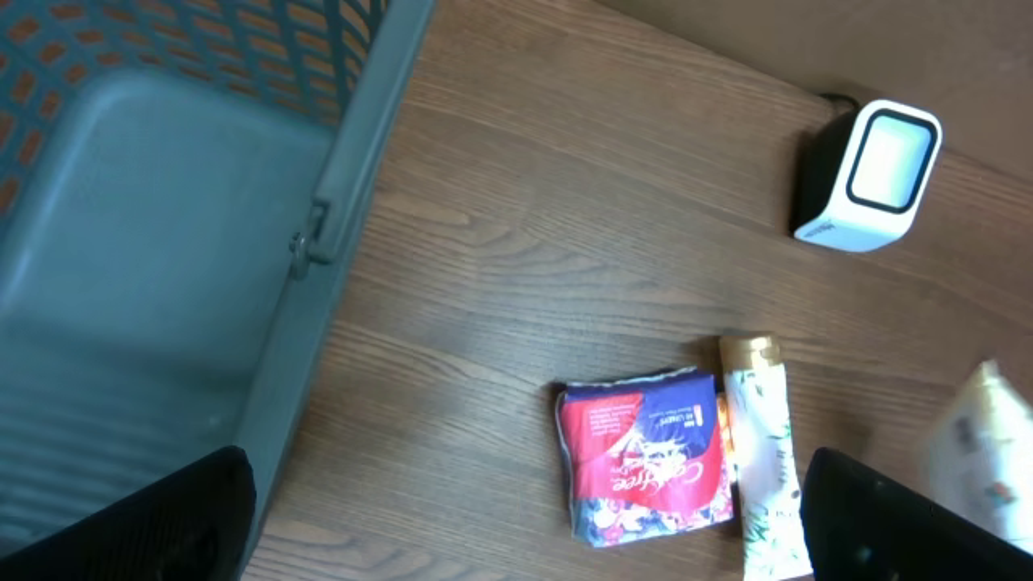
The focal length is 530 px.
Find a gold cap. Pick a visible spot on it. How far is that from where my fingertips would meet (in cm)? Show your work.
Where the fingertips would meet: pixel (513, 477), depth ≈ 9.5 cm
Gold cap: pixel (751, 352), depth ≈ 44.0 cm
Forward = object depth − fingertip depth = 44.0 − 9.5 = 34.5 cm
Right of the fingertips ≈ 19.6 cm
Down from the fingertips ≈ 1.7 cm
Distance = √(forward² + right² + down²) = √(34.5² + 19.6² + 1.7²) = 39.7 cm
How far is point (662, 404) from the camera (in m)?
0.421
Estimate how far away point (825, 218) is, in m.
0.481
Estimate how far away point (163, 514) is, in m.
0.071
